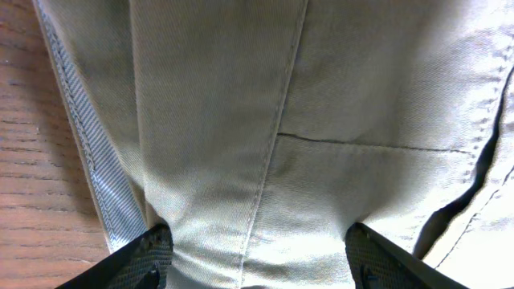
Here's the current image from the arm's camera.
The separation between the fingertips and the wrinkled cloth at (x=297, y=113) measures 0.05 meters.
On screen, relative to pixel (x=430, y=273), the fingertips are higher.
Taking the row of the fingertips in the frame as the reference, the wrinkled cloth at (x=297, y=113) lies above it.
